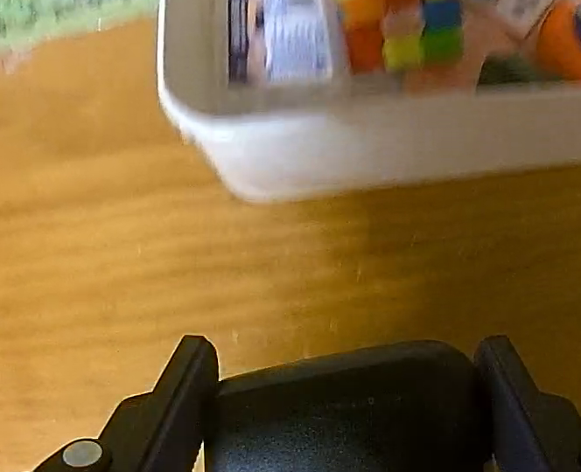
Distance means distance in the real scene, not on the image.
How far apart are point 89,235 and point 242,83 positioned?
101 millimetres

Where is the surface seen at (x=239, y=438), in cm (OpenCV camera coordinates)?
(-1.1, 4.1, 10.3)

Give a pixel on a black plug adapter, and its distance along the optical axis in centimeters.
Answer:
[345,434], 9.9 centimeters

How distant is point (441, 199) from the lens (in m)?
0.241

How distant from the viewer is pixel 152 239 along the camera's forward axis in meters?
0.242

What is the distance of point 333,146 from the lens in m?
0.184

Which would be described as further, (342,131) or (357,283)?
(357,283)

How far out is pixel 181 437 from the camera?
9.3 cm

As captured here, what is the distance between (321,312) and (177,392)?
13.6 centimetres

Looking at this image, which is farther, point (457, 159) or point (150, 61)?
point (150, 61)

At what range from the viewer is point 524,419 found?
0.083 m

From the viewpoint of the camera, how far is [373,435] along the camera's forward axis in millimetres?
98

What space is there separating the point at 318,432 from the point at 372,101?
96 mm

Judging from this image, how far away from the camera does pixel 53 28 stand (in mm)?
281

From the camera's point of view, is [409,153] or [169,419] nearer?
[169,419]

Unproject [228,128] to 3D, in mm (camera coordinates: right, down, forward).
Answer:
(-19, -32, 158)

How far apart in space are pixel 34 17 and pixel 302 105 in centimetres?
19.1

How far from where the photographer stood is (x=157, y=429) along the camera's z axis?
8.6cm
